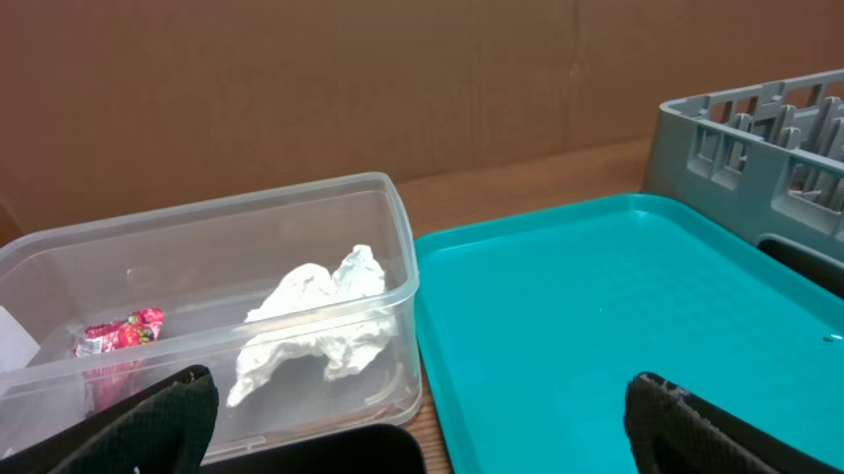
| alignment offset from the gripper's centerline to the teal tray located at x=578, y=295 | right by 13 cm, then down by 13 cm |
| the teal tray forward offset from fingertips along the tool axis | 24 cm |
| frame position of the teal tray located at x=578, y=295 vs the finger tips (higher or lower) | higher |
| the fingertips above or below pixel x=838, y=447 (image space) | above |
